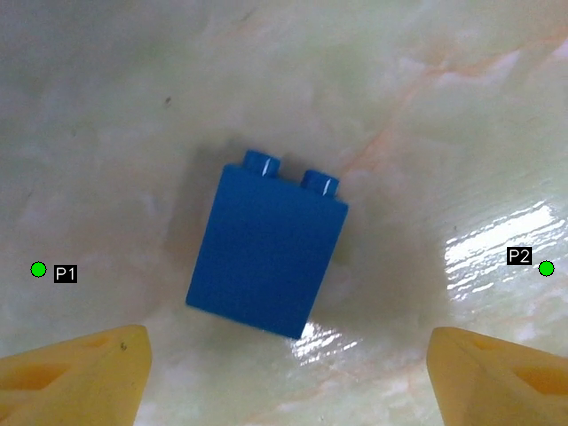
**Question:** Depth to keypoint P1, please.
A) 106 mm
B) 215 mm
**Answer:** A) 106 mm

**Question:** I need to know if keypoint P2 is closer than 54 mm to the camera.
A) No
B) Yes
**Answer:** A) No

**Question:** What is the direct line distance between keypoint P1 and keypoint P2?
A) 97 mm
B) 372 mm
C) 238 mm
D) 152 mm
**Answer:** D) 152 mm

